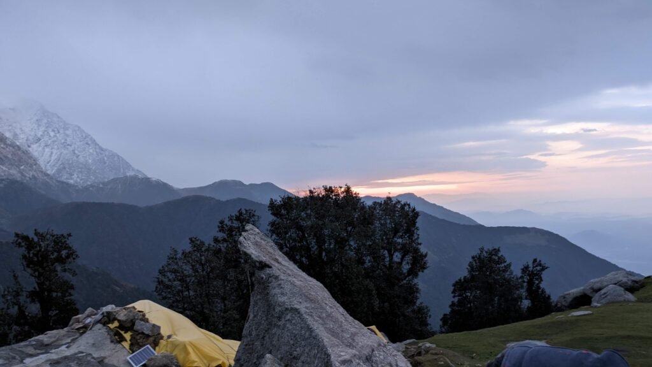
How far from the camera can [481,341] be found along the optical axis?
3700 cm

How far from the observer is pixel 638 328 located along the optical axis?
32.4 meters

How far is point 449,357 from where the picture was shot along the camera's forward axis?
29781 millimetres

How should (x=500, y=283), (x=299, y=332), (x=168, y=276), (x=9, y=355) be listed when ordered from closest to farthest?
(x=299, y=332) → (x=9, y=355) → (x=168, y=276) → (x=500, y=283)

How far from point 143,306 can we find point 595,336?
35164 millimetres

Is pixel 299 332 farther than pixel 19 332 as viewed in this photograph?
No

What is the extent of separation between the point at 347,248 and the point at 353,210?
5767 millimetres

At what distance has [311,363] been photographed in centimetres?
1279

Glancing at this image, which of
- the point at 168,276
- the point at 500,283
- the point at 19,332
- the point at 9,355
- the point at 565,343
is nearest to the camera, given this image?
the point at 9,355

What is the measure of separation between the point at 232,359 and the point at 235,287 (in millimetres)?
25632

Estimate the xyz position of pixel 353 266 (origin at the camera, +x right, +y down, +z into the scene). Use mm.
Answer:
(3478, 10435, 50906)

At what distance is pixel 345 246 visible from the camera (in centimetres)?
5772

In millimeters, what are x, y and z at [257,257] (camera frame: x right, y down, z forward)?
(-2944, 3164, 17438)

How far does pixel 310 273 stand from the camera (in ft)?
176

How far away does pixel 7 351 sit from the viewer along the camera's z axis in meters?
26.0

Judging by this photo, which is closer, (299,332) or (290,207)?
(299,332)

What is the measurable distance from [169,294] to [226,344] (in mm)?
31118

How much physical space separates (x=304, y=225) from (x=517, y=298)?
45.2m

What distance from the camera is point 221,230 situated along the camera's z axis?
53.7 metres

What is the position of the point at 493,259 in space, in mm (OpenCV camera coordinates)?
(33035, 14856, 79812)

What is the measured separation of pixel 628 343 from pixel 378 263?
35764mm

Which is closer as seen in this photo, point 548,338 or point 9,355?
point 9,355

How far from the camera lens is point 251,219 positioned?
55.6 metres
